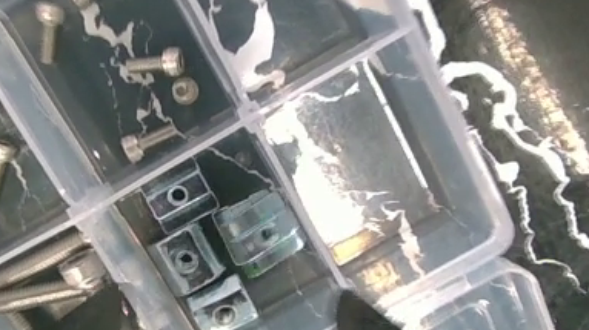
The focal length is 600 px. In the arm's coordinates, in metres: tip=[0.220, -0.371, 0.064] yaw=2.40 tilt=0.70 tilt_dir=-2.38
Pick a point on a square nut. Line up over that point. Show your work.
Square nut: at (185, 258)
Spot straight below the gripper: (223, 265)
Gap right in the picture: about -0.012 m
Gap up in the picture: about 0.003 m
Picture right, in the arm's axes = (cos(yaw), sin(yaw)) = (cos(2.40), sin(2.40)) = (-0.737, 0.675)
Picture up, in the arm's axes = (-sin(yaw), cos(yaw)) = (-0.675, -0.737)
Move = gap right * picture right + gap up * picture up = -0.012 * (-0.737, 0.675) + 0.003 * (-0.675, -0.737) = (0.007, -0.010) m
New position = tip + move = (0.220, -0.371) + (0.007, -0.010) = (0.227, -0.381) m
Distance to move = sqrt(0.007^2 + (-0.010)^2) = 0.012 m
Lined up already (within 0.02 m)? 0.012 < 0.02, so yes
